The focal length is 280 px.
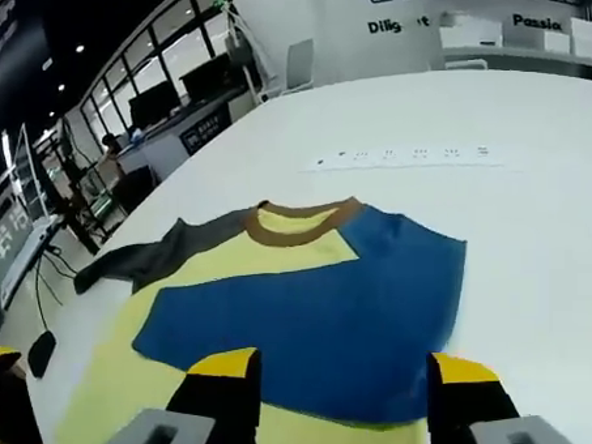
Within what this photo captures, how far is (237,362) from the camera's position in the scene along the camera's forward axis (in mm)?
94

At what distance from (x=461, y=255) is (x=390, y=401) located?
11.4cm

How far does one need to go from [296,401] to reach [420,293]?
116 mm

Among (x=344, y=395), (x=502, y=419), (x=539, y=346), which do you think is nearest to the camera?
(x=502, y=419)

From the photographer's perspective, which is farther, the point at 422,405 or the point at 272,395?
the point at 272,395

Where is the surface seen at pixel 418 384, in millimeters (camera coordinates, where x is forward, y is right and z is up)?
(130, 70, -97)

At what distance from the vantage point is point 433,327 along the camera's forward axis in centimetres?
15.0

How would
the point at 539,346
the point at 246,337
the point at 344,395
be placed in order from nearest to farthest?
the point at 539,346 → the point at 344,395 → the point at 246,337

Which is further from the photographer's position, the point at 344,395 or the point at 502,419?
the point at 344,395

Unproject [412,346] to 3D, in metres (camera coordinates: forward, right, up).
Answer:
(0.149, 0.071, -0.079)

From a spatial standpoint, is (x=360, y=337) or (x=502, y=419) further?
(x=360, y=337)

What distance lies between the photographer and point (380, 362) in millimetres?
153

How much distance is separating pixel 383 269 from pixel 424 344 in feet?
0.23

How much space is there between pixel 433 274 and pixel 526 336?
8.1 cm

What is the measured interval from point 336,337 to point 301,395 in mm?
50

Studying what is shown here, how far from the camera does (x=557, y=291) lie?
0.362 ft

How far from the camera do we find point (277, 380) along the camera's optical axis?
0.18 m

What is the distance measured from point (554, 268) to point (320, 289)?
0.600 feet

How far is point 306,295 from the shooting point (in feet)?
0.73

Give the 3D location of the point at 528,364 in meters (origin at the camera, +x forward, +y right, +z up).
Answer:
(0.096, 0.127, -0.081)

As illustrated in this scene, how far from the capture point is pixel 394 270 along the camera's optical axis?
0.20 metres

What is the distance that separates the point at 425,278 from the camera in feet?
0.58

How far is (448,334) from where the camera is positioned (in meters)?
0.14
